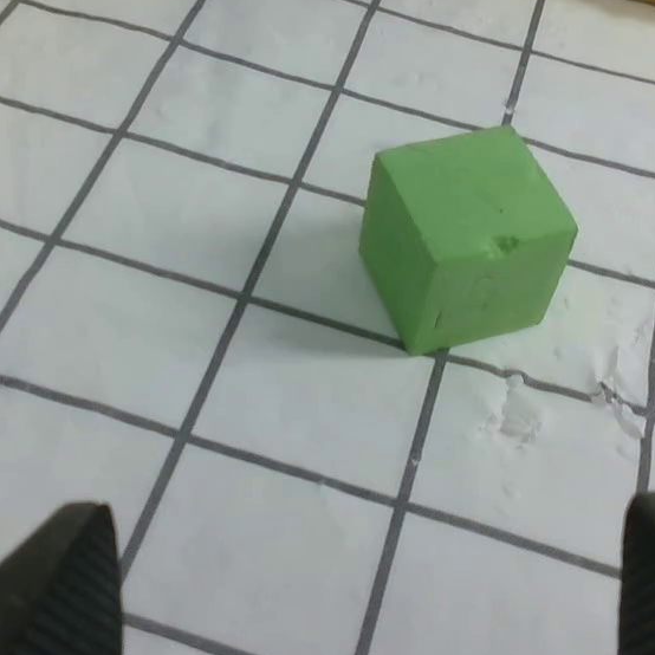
(1) What depth does the camera see the green cube at (467, 237) at (centimeters)?
Solution: 22.3 centimeters
(2) 10 centimeters: is the green cube at (467, 237) wider than that? Yes or no?
Solution: No
